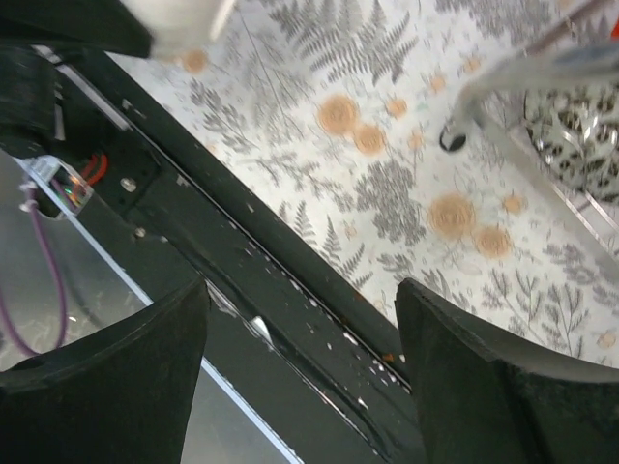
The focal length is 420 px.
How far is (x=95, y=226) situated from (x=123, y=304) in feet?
0.31

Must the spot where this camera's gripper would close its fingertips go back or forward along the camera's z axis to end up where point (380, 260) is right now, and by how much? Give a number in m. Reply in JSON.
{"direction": "forward", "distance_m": 0.244}

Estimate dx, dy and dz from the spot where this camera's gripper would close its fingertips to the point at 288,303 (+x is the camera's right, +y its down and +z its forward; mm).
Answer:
(-18, 49, 260)

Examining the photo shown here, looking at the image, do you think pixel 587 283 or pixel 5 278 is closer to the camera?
pixel 587 283

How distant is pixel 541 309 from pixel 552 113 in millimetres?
163

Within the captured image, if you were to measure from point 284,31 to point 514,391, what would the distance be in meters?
0.44

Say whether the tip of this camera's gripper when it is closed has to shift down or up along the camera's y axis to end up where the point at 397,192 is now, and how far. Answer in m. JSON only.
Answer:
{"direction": "up", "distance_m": 0.057}

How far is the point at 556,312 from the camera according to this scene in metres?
0.36

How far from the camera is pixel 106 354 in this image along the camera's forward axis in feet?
0.26

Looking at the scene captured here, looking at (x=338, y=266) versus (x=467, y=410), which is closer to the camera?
(x=467, y=410)

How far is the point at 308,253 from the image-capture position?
41.5cm

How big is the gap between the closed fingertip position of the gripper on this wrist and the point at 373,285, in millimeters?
253

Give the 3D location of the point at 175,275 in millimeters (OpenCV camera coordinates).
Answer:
(-140, 45, 434)

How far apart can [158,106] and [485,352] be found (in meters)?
0.47

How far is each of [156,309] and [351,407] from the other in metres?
0.32

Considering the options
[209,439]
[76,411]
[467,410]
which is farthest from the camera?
[209,439]

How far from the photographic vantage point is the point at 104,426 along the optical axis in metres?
0.07

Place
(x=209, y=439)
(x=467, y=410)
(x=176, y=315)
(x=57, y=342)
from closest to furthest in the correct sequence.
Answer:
(x=467, y=410) → (x=176, y=315) → (x=209, y=439) → (x=57, y=342)

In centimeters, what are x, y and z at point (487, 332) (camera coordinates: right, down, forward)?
(4.0, 2.3, 9.4)

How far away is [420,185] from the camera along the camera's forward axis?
0.39m

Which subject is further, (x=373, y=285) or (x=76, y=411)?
(x=373, y=285)

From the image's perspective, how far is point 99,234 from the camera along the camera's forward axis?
460mm

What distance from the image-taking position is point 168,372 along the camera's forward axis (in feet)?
0.35

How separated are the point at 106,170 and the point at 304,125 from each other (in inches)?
8.96

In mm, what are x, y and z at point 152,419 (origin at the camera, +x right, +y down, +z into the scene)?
(-36, 43, 94)

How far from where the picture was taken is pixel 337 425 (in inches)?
15.14

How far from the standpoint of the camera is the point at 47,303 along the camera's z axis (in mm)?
469
